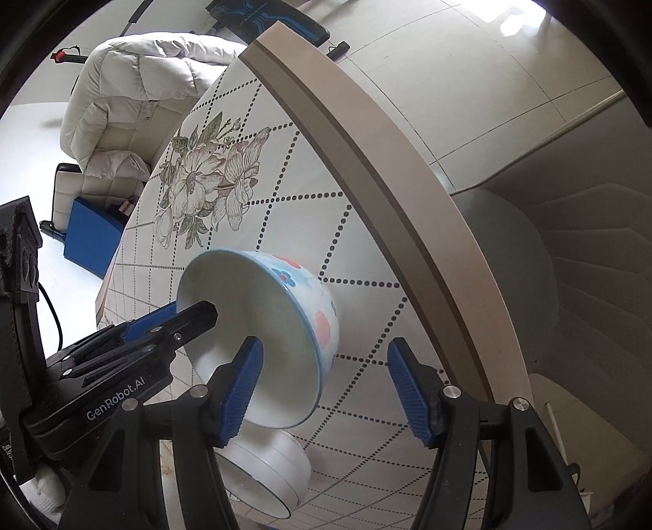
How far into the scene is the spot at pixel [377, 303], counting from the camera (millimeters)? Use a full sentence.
The depth of the spot at pixel [377, 303] is 159 mm.
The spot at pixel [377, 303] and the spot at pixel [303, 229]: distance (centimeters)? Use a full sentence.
The estimated distance from the spot at pixel [303, 229] to the spot at pixel [377, 303] is 7.1 cm.
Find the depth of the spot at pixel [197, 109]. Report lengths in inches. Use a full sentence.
From where the picture was taken, the spot at pixel [197, 109] is about 7.6 in away.
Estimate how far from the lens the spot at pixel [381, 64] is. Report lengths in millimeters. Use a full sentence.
The camera is separated from the spot at pixel [381, 64] by 696 mm.
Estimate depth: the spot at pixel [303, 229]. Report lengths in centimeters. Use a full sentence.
In this image, the depth of the spot at pixel [303, 229] is roughly 17.1 cm.
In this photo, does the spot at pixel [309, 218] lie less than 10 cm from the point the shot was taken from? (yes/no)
no
